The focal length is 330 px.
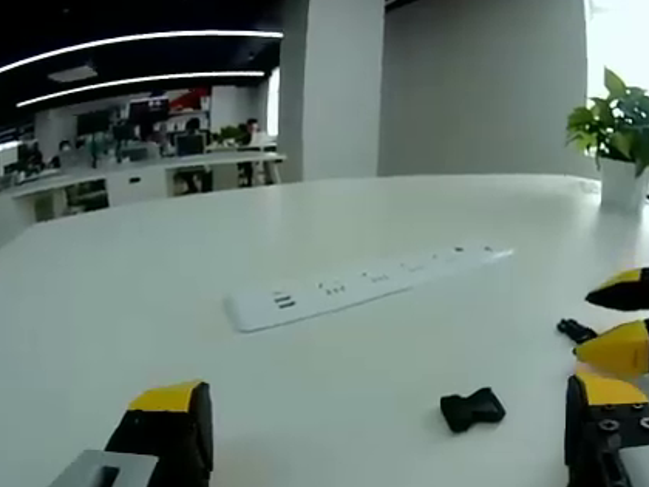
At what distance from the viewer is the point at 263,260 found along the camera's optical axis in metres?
0.33

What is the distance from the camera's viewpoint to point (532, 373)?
6.00 inches

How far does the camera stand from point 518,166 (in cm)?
215.6

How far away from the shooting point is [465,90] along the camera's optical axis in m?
2.44

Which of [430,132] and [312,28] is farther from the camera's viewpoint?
[430,132]

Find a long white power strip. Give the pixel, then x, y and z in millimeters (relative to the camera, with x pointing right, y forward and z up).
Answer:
(363, 285), at (33, 278, -36)

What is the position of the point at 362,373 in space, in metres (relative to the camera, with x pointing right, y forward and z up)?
(0.019, 0.172, -0.072)

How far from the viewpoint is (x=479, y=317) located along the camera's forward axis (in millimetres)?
216

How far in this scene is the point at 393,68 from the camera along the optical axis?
3.15 metres

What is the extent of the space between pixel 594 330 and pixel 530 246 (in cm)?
19.9

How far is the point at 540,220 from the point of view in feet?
1.55

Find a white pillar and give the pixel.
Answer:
(331, 67)

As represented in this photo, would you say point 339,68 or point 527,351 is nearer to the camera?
point 527,351

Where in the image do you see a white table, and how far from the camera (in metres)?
(104, 308), 0.231 metres

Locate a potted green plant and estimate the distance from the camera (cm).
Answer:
[628, 136], 46.9 cm

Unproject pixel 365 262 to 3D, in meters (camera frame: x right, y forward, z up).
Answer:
(0.041, 0.327, -0.019)

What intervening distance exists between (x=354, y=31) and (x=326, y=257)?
299.7cm

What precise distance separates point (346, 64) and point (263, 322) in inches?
116.37

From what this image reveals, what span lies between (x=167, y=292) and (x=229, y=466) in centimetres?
18.4

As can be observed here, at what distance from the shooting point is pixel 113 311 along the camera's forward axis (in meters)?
0.23

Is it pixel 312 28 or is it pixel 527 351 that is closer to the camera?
pixel 527 351
